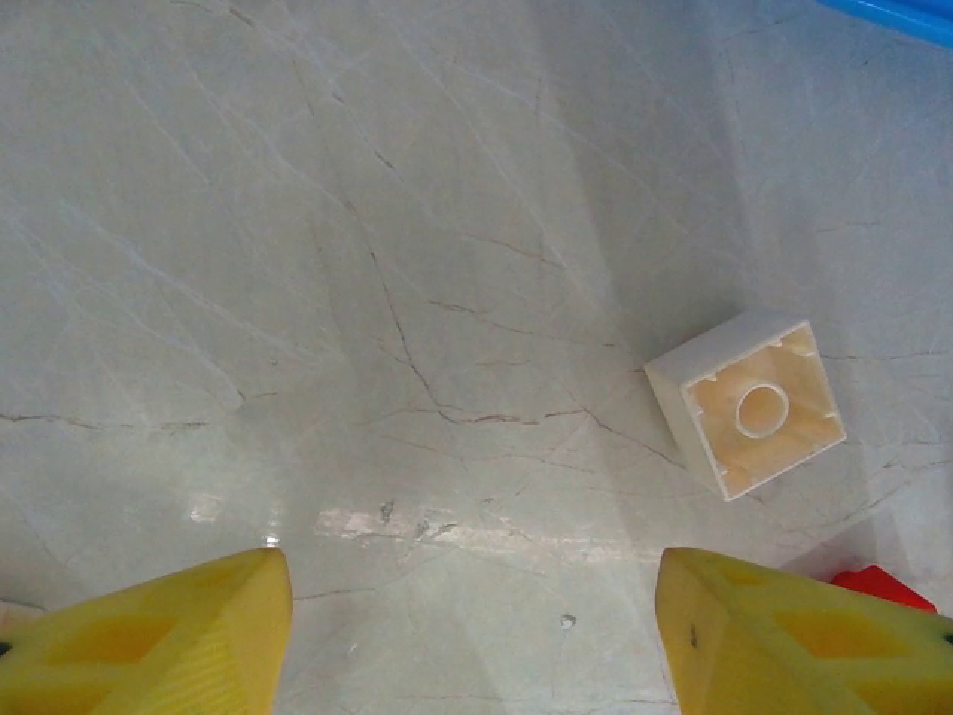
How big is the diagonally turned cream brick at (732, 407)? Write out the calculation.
Actual size ≈ 3.5 cm
Edge pixels: (675, 437), (820, 364)
Size in the image = sqrt((820 - 675)^2 + (437 - 364)^2) = 162 px
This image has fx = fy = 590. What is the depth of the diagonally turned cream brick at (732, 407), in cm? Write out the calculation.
Depth = focal length * actual size / size in the image = 590 * 3.5 / 162 = 12.7 cm
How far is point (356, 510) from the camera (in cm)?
14.4
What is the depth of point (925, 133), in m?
0.142
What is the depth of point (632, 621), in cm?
16.3
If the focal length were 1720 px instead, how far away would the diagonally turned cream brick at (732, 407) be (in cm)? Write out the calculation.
Depth = focal length * actual size / size in the image = 1720 * 3.5 / 162 = 37.2 cm
